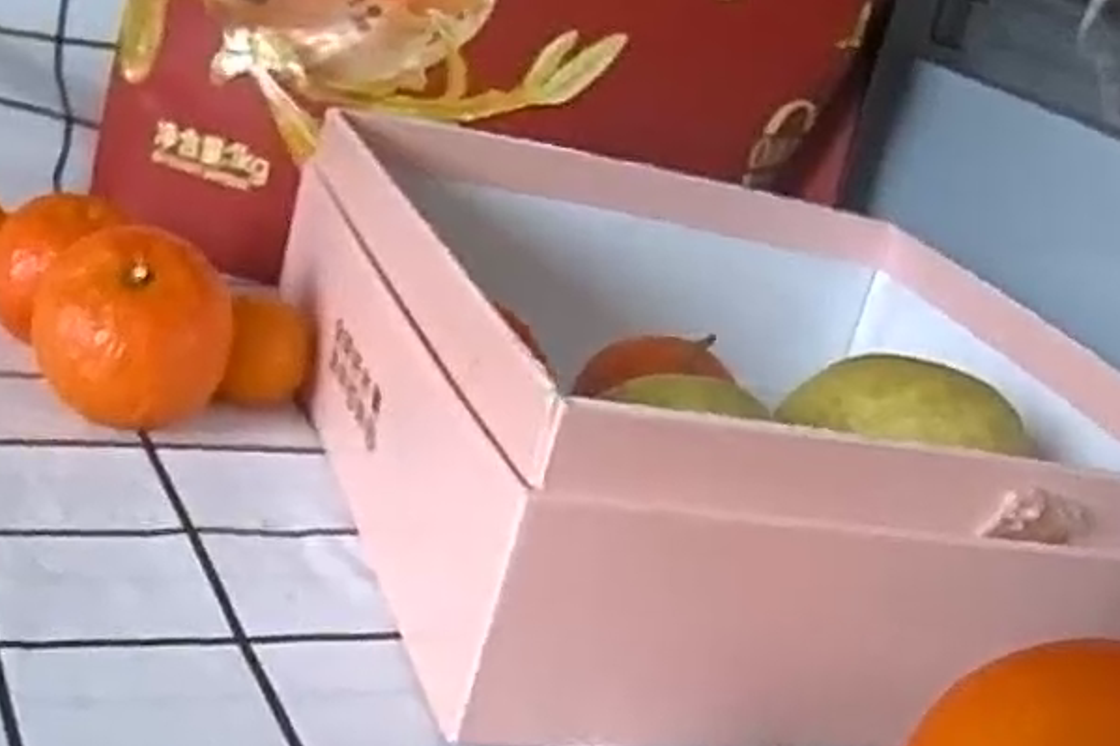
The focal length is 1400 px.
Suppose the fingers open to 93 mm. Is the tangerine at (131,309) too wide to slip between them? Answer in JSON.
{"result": false}
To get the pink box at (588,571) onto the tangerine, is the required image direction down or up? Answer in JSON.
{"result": "up"}
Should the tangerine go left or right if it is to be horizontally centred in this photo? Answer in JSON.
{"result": "right"}
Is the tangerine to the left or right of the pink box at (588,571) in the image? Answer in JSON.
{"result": "left"}
